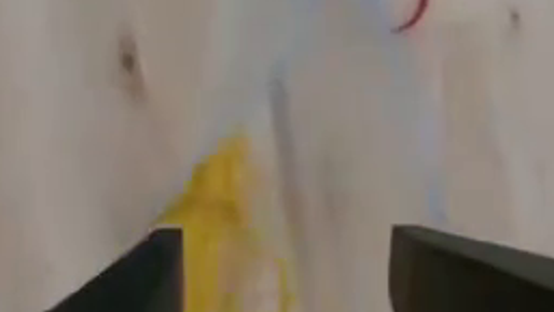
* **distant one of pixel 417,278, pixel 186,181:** Pixel 186,181
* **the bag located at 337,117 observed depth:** 27.4 centimeters
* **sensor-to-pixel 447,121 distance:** 27.9 centimeters
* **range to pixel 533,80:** 28.2 centimeters
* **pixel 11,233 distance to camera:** 26.1 centimeters
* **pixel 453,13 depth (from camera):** 27.9 centimeters
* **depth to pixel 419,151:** 27.7 centimeters
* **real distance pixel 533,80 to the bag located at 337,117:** 7.9 centimeters
